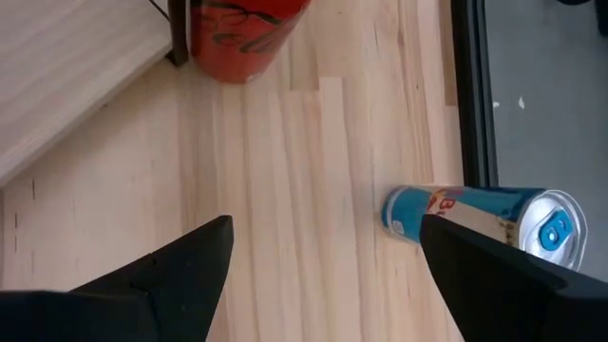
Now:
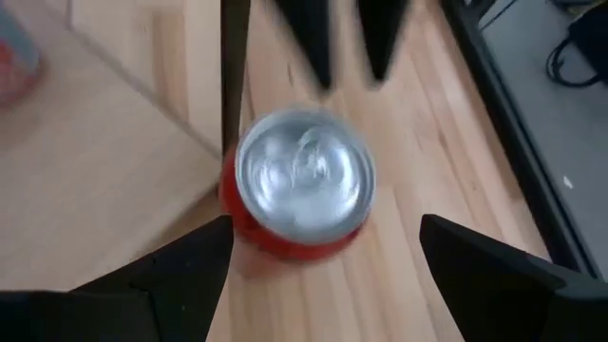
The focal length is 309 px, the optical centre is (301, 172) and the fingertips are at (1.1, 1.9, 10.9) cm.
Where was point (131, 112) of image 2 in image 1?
out of view
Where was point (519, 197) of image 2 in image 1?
[453, 103]
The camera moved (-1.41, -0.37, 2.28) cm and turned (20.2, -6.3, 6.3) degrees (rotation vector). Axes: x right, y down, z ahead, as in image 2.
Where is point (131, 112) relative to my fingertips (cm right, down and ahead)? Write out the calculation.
Match in image 1: out of view, so can't triangulate
Depth by eye ≈ 19.8 cm
Right of the camera = (x - centre x) × depth / focal length = (131 - 301) × 19.8 / 309 = -10.9 cm
Down from the camera = (y - centre y) × depth / focal length = (112 - 172) × 19.8 / 309 = -3.8 cm
From the fingertips = (right, down, depth) - fingertips = (-10.9, -3.8, 19.8) - (1.1, 1.9, 10.9) = (-12.0, -5.7, 8.9) cm
Would the fingertips close on that exact spot? no
